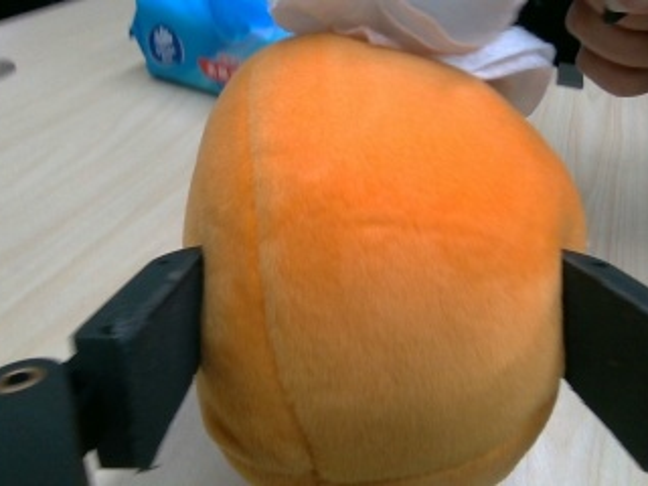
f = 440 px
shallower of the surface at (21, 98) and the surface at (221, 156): the surface at (221, 156)
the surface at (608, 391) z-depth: 7 cm
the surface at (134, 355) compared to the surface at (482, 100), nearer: the surface at (134, 355)
